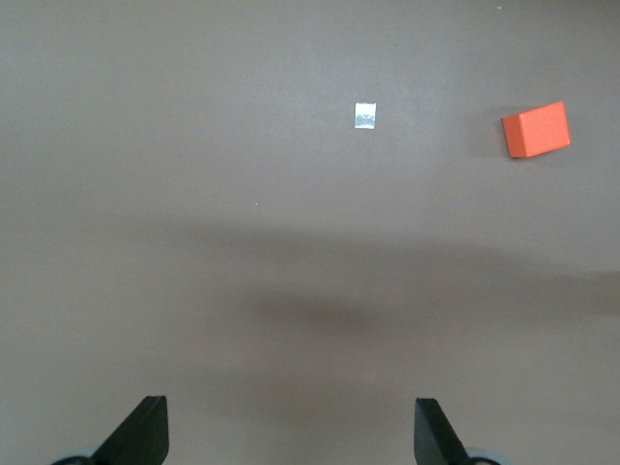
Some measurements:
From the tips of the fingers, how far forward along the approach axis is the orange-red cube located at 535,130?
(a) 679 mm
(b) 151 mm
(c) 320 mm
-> (c) 320 mm
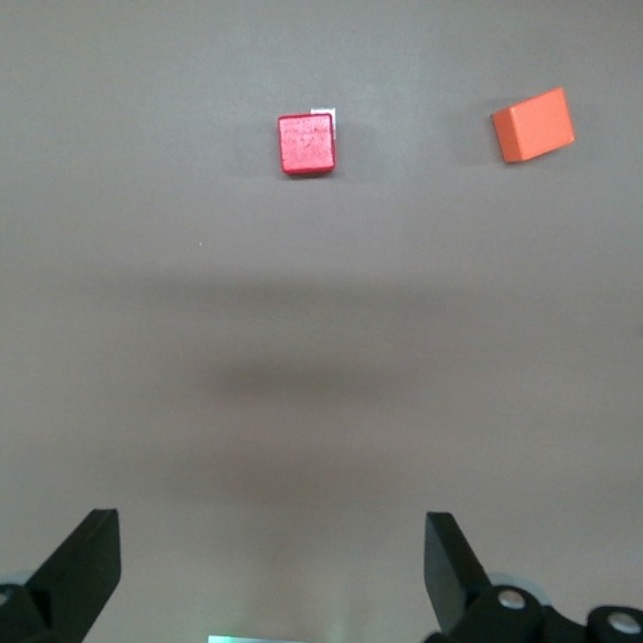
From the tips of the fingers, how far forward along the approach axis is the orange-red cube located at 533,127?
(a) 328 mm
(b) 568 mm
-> (a) 328 mm
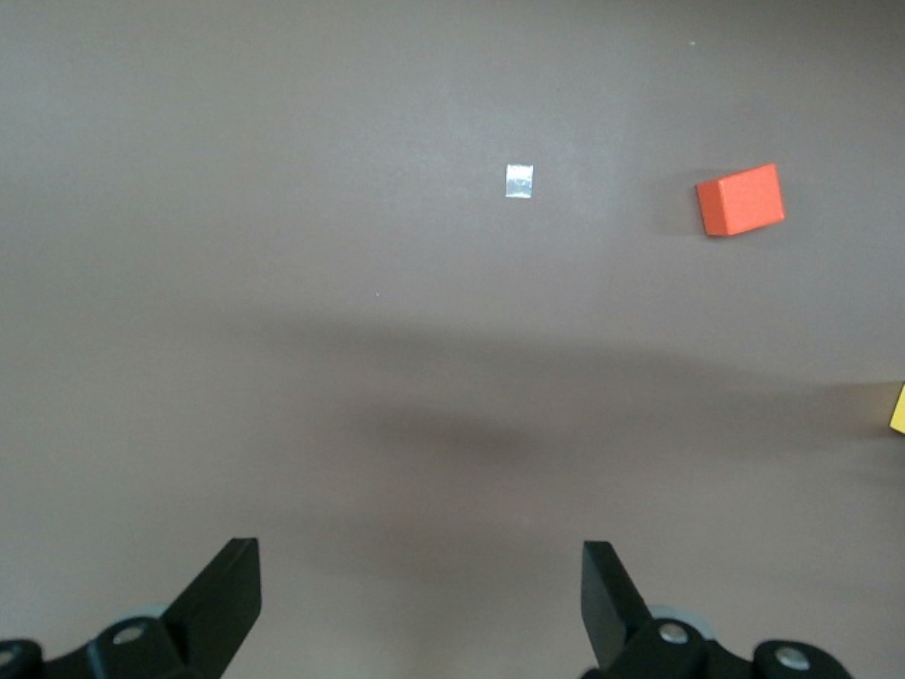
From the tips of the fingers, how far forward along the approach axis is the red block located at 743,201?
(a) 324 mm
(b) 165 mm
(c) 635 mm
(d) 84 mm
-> (a) 324 mm
